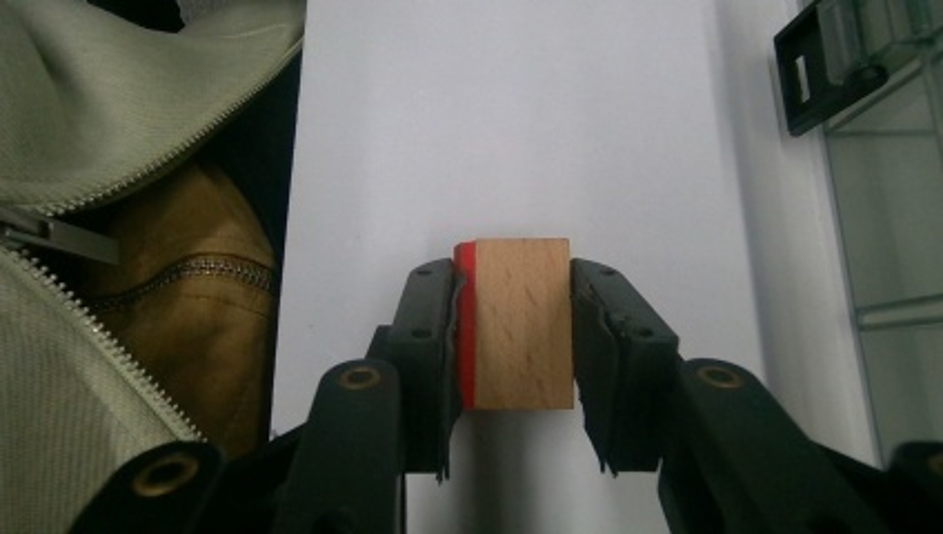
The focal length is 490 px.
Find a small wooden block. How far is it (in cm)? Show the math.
Position in the image: (514, 359)
Edge pixels: (513, 239), (516, 408)
Size in pixels = √((516 - 513)² + (408 - 239)²) = 169 px
Actual size ≈ 2.9 cm
Distance from the camera = focal length × actual size / size in pixels = 490 × 2.9 / 169 = 8.4 cm
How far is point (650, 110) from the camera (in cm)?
12.6
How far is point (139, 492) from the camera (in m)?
0.051
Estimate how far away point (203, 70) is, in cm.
20.1
